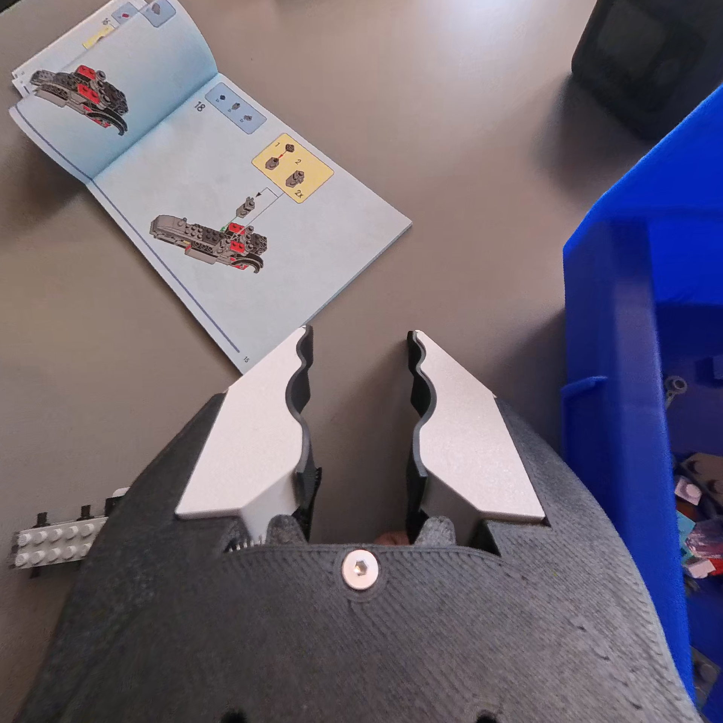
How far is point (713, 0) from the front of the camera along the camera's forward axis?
4.69 inches

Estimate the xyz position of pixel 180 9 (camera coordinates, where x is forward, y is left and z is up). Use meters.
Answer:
(0.192, 0.115, 0.223)

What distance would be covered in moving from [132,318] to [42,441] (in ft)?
0.271

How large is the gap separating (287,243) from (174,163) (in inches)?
4.32

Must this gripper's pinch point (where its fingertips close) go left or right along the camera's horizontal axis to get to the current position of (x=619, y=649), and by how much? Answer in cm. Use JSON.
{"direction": "right", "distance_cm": 4.1}

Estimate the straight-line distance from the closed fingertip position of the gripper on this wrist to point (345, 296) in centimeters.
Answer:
2.6

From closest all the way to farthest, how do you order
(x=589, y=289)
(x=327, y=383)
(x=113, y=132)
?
1. (x=589, y=289)
2. (x=327, y=383)
3. (x=113, y=132)

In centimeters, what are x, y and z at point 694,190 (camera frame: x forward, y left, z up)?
(9.4, -10.3, 5.3)

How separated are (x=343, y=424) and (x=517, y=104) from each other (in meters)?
0.213

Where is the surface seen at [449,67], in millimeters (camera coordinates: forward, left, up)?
(196, -57, 190)

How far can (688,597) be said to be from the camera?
0.111 metres

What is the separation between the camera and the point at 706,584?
112 mm

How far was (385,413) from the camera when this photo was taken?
0.485ft

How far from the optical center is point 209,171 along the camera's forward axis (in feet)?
0.661

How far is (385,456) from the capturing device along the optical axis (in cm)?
14.3

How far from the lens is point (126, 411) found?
167 millimetres

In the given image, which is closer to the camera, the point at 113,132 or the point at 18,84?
the point at 113,132

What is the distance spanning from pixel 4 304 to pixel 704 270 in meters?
0.379

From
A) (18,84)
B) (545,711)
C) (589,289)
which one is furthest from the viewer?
(18,84)

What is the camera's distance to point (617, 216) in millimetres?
104

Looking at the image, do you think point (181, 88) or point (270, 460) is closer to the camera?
point (270, 460)

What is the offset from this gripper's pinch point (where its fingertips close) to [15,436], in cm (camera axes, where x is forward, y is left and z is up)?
(2.0, 19.6, -5.7)

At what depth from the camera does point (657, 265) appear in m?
0.122

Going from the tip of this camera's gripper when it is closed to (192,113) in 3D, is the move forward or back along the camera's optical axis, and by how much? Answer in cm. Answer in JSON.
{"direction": "forward", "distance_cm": 6.4}

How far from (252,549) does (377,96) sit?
0.836ft

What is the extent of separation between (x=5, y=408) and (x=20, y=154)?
20.3 cm

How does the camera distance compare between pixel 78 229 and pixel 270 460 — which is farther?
pixel 78 229
